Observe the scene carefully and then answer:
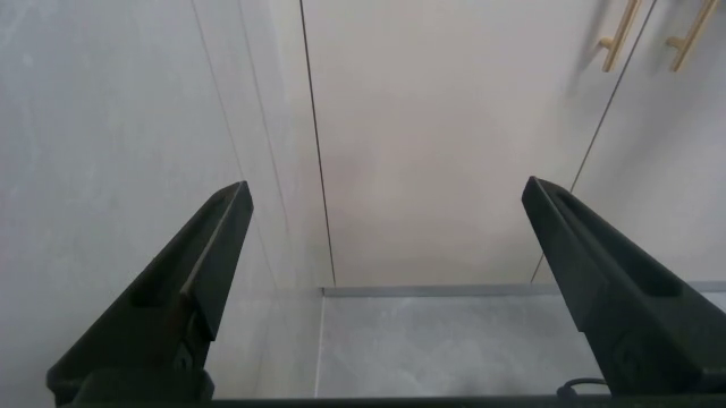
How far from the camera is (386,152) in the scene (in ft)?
1.77

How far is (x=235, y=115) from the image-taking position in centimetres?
29.0

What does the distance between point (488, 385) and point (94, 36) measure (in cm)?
78.4

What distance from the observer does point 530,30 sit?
42.7cm

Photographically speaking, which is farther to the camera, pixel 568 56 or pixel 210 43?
pixel 568 56

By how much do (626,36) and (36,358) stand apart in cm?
58.2

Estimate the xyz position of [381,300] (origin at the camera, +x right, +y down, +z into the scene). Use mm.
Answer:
(45, 209, 838)

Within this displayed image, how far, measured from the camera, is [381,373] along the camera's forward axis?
730mm

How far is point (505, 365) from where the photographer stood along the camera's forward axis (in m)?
0.74

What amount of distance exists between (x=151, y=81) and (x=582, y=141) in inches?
21.59

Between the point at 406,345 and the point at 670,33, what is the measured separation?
65.3 cm

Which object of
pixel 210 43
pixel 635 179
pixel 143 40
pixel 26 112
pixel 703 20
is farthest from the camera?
pixel 635 179

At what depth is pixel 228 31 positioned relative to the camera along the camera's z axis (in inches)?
10.97

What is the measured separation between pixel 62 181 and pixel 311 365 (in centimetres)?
60.6

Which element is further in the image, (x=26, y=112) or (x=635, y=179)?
(x=635, y=179)

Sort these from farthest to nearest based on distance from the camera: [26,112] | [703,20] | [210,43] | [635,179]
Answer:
1. [635,179]
2. [703,20]
3. [210,43]
4. [26,112]

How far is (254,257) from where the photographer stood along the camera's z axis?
0.34 meters

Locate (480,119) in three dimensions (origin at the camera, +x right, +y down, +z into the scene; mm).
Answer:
(161, -121, 506)

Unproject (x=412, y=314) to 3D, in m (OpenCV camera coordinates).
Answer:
(0.110, 0.233, 0.814)

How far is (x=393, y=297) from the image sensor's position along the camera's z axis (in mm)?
841

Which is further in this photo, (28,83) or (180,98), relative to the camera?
(180,98)

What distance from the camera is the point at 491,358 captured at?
75.0 cm

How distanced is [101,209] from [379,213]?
49.4cm
